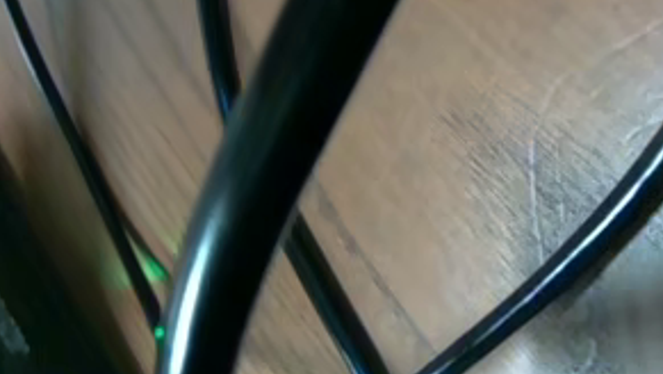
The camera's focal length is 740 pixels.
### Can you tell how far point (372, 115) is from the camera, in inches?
Around 4.9 inches.

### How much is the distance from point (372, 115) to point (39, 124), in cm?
roughly 17.0 centimeters

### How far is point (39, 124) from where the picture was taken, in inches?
Looks like 10.3 inches.

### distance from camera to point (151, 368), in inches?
It's 9.1 inches away.

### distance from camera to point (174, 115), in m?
It's roughly 0.182 meters from the lens.

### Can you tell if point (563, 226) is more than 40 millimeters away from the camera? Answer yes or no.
Yes

